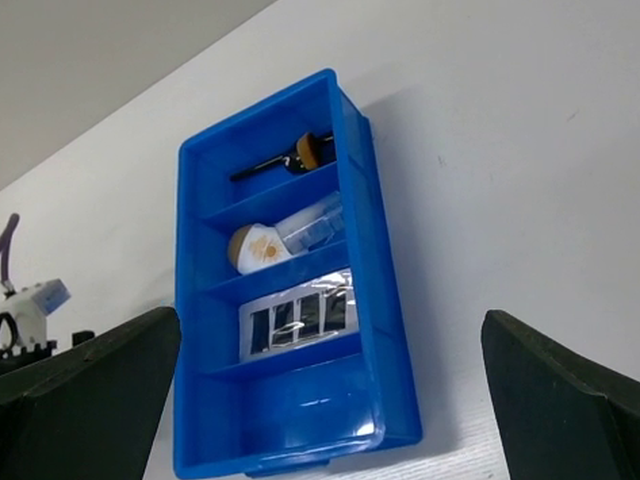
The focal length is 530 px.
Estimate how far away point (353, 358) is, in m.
0.48
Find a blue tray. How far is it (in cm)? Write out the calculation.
Pixel: (311, 404)
Opposite edges: (176, 293), (389, 256)
Size in the image = √((389 - 176)² + (293 - 256)²) = 216 px
Actual size ≈ 20.4 cm
Distance = focal length · actual size / size in the image = 530 · 20.4 / 216 = 50.1 cm
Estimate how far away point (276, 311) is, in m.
0.53
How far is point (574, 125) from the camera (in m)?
0.46
